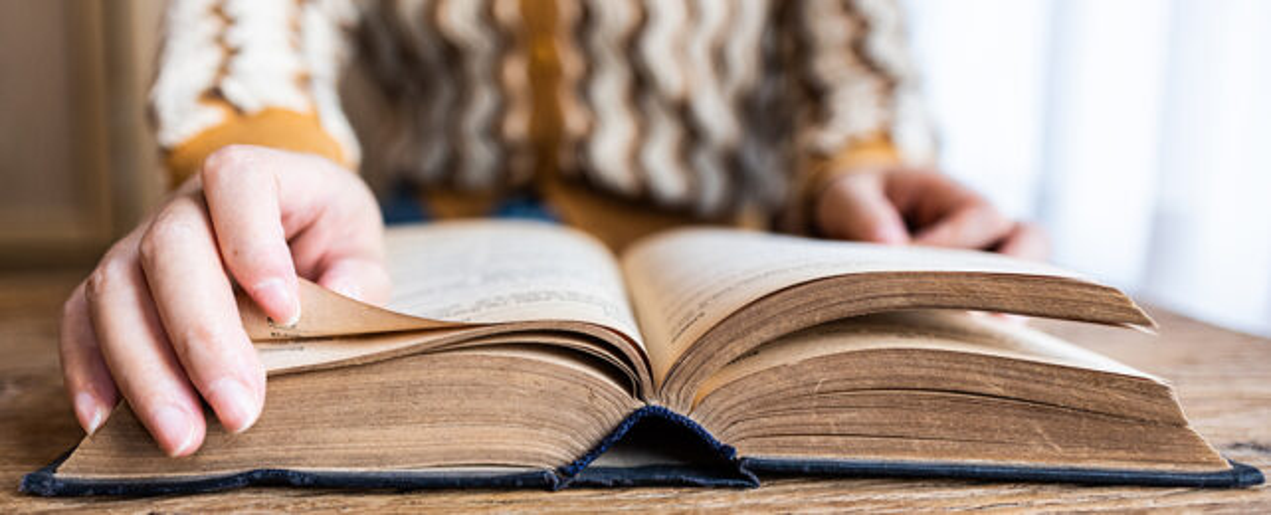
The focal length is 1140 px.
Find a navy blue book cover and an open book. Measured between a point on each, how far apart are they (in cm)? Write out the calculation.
Navy blue book cover: pixel (666, 466), depth: about 31.0 cm
Open book: pixel (678, 371), depth: about 31.1 cm
Offset in the image plane: about 2.6 cm
Depth offset = 31.1 - 31.0 = 0.1 cm
Distance = sqrt(offset in the image plane^2 + depth offset^2) = sqrt(2.6^2 + 0.1^2) = 2.6 cm
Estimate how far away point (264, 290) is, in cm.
29.7
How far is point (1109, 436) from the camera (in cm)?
31.1
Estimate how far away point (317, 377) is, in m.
0.305
